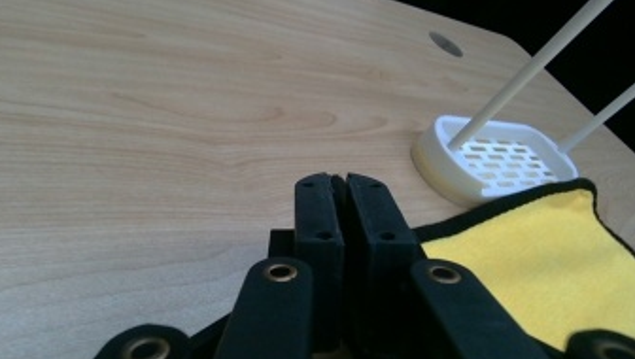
Taking point column 322, row 265 as the reference, how far behind it is point column 44, row 201 in depth? It's 7.2 centimeters farther away.
For this image, determine the depth of point column 550, row 310. Roughly 24.4 centimeters from the viewpoint.
How far from the camera would you say point column 12, row 322 is? Its depth is about 12.1 centimeters.
Kindly provide the distance between point column 322, row 265 and point column 0, row 23. Somewhere around 21.8 centimeters.
Roughly how far is point column 44, row 201 from point column 516, row 291 in the actual scene? Approximately 24.5 centimeters.
Point column 0, row 23 is how far from the camera? I'd say 19.5 centimeters.
